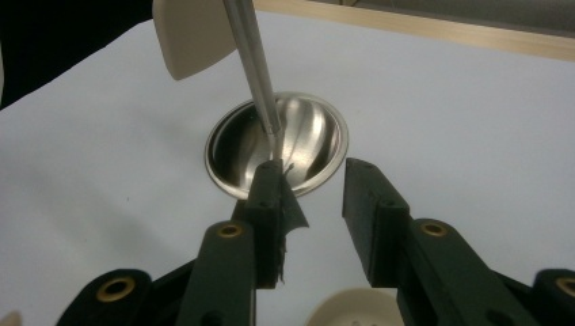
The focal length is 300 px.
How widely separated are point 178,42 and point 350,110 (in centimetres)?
18.3

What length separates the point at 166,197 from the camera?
0.286 meters

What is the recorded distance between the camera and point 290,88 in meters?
0.359

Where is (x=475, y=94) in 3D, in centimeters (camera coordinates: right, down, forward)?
(20.1, -7.3, 31.2)

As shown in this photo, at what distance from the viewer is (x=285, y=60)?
0.399m

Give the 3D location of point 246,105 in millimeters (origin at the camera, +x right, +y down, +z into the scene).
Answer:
(-47, -67, 343)

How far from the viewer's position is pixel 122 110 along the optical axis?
38.0 centimetres

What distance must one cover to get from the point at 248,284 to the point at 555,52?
18.73 inches

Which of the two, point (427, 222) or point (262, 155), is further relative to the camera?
point (262, 155)

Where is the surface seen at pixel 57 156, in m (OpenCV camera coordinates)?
(-0.269, -0.007, 0.343)

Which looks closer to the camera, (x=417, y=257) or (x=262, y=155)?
(x=417, y=257)

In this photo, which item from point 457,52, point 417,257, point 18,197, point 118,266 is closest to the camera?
point 417,257

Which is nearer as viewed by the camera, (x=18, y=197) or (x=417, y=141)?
(x=417, y=141)

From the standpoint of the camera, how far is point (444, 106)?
0.307 m

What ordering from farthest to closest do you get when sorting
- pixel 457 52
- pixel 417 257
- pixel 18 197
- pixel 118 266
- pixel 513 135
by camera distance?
pixel 457 52 → pixel 18 197 → pixel 513 135 → pixel 118 266 → pixel 417 257

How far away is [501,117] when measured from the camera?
289 mm

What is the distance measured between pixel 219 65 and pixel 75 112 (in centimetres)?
20.2

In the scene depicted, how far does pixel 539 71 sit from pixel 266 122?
30.5 cm

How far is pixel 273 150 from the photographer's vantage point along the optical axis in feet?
0.967

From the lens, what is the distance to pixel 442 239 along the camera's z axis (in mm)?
65

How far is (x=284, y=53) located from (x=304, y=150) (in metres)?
0.181

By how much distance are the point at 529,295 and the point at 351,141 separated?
24.2 cm

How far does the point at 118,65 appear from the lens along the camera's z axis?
0.451m
